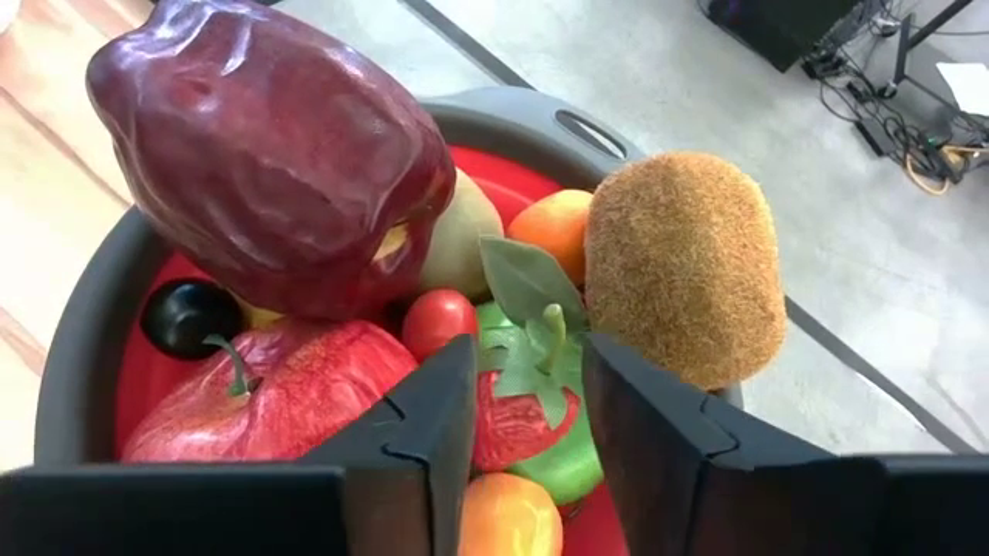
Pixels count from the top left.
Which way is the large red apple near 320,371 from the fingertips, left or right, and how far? 1.9 inches to the left.
